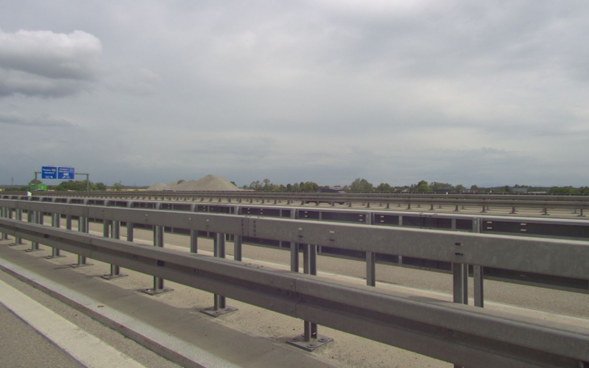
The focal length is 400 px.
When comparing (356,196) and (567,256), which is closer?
(567,256)

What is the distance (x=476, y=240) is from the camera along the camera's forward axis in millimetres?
4062

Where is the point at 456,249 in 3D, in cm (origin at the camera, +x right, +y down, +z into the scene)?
(383, 151, 945)

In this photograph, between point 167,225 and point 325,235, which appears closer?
point 325,235

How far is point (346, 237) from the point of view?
11.9m

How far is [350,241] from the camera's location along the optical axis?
11113 millimetres

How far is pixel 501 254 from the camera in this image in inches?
343

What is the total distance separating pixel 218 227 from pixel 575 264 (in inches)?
462

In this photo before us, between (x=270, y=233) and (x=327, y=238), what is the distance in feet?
7.34

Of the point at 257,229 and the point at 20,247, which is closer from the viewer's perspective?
the point at 20,247

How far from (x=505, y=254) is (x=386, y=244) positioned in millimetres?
2816

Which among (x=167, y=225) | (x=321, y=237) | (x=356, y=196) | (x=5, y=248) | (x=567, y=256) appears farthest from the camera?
(x=356, y=196)

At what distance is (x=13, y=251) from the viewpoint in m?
9.26

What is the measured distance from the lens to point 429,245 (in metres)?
10.3

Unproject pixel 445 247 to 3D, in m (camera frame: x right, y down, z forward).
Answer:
(3.74, 1.53, 9.88)

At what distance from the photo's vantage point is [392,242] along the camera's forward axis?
10.8 metres

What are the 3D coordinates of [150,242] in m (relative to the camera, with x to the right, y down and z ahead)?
(-4.06, 1.63, 11.53)

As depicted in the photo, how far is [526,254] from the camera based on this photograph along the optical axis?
8678 millimetres

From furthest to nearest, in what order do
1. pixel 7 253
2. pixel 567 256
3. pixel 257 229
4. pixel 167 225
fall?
1. pixel 167 225
2. pixel 257 229
3. pixel 7 253
4. pixel 567 256

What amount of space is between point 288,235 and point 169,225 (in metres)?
6.40

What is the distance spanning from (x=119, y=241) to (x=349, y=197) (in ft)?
52.6

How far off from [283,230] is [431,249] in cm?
593

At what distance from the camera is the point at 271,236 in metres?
12.7
